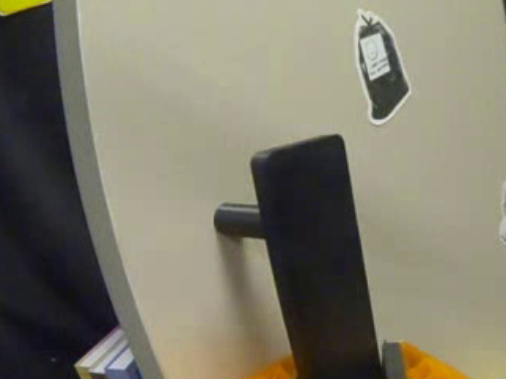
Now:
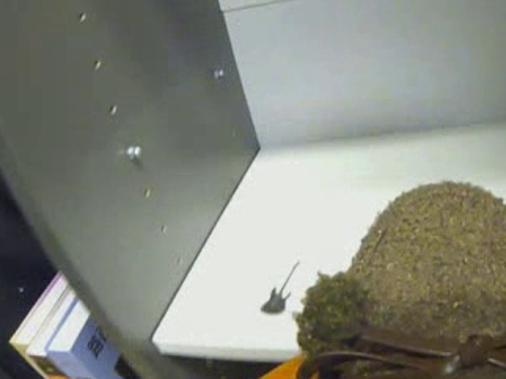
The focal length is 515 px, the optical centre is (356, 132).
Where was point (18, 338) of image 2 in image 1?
[78, 365]
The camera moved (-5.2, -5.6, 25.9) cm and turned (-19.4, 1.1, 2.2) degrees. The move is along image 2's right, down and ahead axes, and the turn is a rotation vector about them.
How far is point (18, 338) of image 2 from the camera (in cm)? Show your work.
Match in image 1: (78, 365)
Lens distortion: too large to triangulate
Estimated depth ≈ 37.8 cm
